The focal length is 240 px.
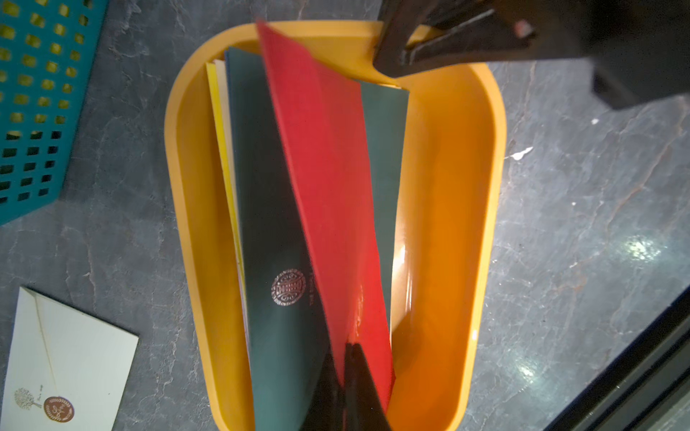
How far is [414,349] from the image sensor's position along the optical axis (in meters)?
0.207

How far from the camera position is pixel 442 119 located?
163 mm

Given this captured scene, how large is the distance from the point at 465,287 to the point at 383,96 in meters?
0.123

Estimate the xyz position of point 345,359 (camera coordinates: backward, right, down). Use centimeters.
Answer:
(-8.1, 0.1, 4.5)

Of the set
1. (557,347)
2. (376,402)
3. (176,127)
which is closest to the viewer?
(376,402)

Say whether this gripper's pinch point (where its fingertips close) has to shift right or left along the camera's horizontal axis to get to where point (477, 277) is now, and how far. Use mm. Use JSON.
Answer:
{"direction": "right", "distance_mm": 80}

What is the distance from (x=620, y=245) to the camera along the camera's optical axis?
20.0cm

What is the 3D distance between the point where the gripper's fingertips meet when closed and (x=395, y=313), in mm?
131

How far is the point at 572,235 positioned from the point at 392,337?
6.68 inches

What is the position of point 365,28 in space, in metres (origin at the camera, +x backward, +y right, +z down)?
(-0.111, 0.011, -0.081)

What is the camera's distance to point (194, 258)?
5.10 inches

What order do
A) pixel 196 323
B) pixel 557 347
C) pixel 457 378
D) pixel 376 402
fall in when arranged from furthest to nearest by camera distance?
1. pixel 557 347
2. pixel 457 378
3. pixel 196 323
4. pixel 376 402

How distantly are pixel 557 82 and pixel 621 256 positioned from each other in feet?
0.484

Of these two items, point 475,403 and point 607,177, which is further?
point 475,403

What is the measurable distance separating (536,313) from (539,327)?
0.048ft

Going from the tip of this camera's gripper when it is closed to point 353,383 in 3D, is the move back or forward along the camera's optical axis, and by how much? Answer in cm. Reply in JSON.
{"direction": "back", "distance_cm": 2.4}

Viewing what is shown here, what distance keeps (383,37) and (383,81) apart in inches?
1.90

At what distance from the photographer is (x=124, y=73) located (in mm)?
178

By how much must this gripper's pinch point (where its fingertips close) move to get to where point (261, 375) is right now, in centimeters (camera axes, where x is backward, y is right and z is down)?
(-3.7, -4.4, 3.1)

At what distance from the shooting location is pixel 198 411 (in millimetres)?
241

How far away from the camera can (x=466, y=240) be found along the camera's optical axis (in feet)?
0.496

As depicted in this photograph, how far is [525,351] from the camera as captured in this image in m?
0.222

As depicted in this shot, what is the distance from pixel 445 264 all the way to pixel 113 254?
0.899 ft

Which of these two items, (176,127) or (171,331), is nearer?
(176,127)

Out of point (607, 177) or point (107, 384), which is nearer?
point (607, 177)

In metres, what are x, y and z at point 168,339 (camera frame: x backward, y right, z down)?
(-0.225, -0.162, 0.106)

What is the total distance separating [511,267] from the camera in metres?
0.205
